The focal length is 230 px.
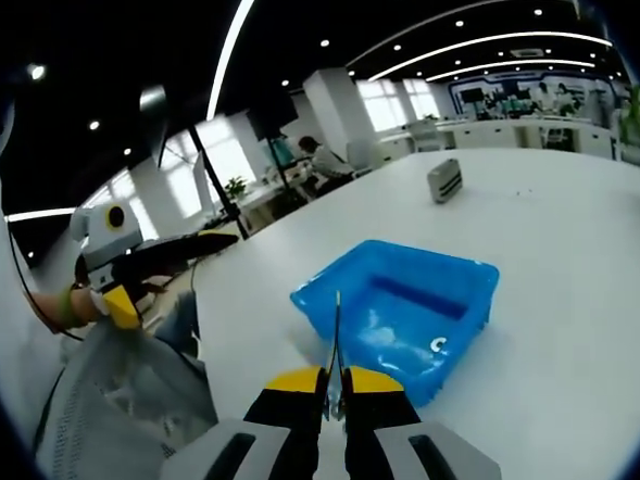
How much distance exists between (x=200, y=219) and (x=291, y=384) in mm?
4415

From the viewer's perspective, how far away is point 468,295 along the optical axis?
16.9 centimetres

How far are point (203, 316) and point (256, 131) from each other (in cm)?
197.0

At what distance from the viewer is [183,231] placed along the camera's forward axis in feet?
12.256

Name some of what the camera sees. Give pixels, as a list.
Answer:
- tweezers (337, 326)

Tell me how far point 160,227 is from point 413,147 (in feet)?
14.468

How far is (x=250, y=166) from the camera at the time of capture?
422.6cm

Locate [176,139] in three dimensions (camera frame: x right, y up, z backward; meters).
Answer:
(-2.721, 1.948, -3.441)

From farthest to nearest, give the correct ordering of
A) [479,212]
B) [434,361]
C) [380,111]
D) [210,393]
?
[380,111] → [479,212] → [210,393] → [434,361]

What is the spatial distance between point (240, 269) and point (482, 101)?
564.2cm

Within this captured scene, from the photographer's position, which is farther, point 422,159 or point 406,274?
point 422,159

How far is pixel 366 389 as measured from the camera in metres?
0.073

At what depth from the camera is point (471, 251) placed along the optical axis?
0.254 m

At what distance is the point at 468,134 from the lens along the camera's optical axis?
2.004 meters

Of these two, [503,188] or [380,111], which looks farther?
[380,111]

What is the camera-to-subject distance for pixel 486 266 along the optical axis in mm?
150

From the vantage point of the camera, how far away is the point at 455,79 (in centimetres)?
452.6

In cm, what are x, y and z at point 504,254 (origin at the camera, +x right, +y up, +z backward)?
(22.7, -1.3, -21.6)
